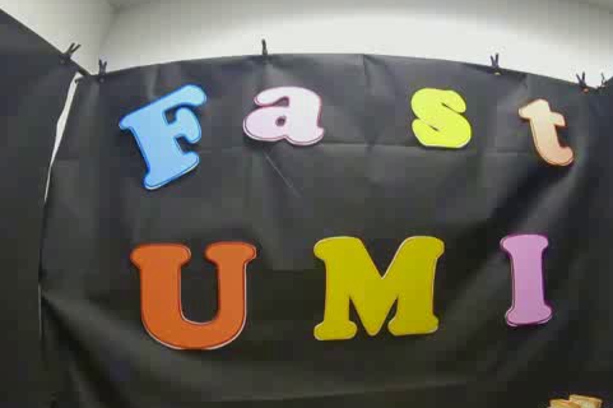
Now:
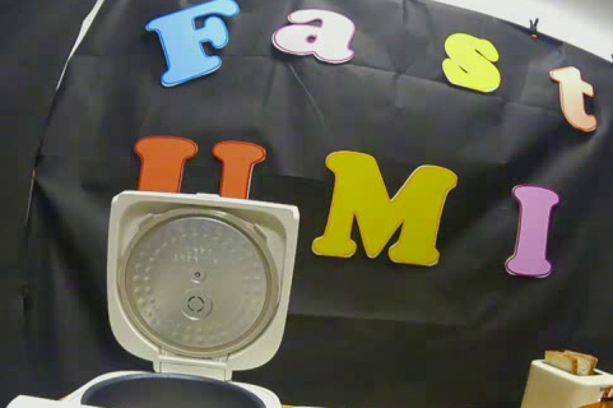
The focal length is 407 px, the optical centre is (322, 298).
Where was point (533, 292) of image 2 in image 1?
[536, 339]
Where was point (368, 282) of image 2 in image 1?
[374, 358]
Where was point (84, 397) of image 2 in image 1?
out of view
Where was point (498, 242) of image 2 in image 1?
[495, 297]
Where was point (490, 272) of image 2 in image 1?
[490, 328]
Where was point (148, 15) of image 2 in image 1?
[119, 111]
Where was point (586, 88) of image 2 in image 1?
[557, 119]
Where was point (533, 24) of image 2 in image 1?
[494, 61]
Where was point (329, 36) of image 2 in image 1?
[297, 115]
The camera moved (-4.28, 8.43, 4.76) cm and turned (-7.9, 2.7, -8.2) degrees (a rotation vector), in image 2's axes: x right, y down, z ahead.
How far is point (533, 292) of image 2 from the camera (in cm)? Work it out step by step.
Match in image 1: (536, 339)
Lens distortion: too large to triangulate
Estimated depth ≈ 97.9 cm
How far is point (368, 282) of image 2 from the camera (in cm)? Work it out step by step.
Match in image 1: (374, 358)
Lens distortion: too large to triangulate
Estimated depth ≈ 96.3 cm
